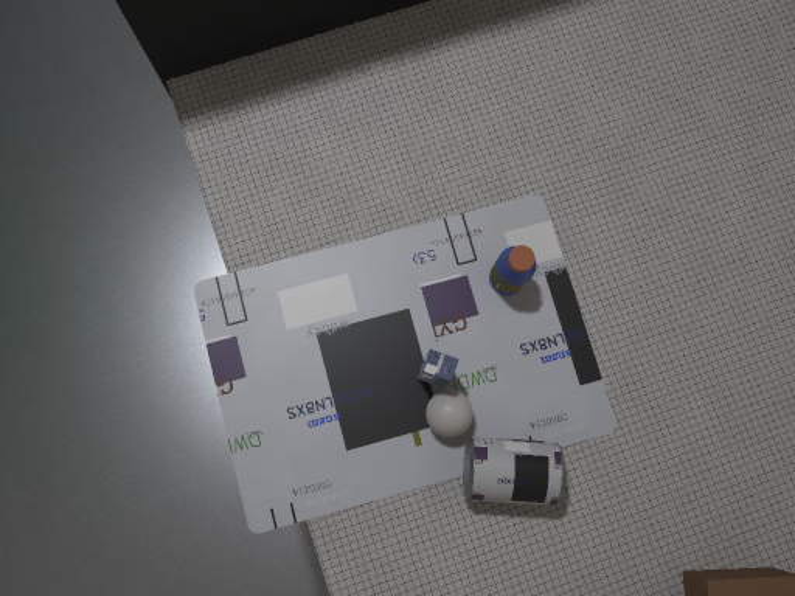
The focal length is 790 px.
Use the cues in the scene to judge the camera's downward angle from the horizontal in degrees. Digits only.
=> 79
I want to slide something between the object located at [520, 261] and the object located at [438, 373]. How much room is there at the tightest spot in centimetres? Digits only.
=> 11.4
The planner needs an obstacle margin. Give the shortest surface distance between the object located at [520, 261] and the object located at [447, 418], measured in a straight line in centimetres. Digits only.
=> 14.0
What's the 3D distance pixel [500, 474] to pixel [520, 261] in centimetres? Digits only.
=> 24.4
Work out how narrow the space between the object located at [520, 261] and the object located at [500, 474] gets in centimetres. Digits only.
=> 18.2
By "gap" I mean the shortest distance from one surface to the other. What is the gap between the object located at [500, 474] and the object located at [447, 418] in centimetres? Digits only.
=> 0.9
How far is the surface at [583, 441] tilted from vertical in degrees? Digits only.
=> 85
